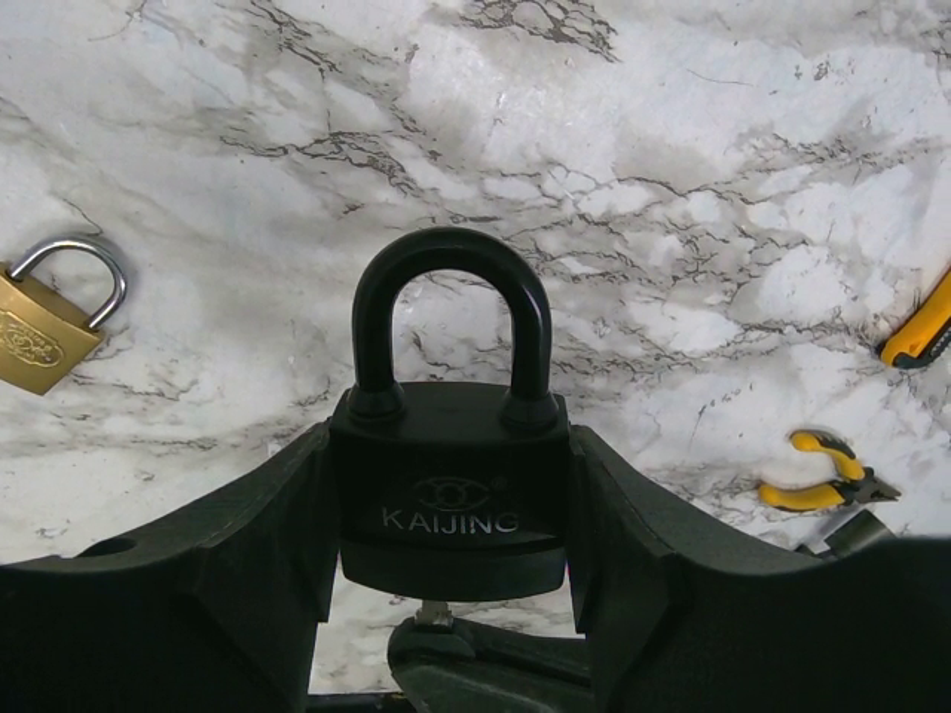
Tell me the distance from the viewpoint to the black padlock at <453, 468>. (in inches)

Depth: 4.9in.

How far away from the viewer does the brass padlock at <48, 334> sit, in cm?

Its depth is about 19.2cm.

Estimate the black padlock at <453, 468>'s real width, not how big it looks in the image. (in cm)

It measures about 5.3cm.

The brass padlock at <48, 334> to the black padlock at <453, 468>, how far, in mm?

Best guess: 157mm.

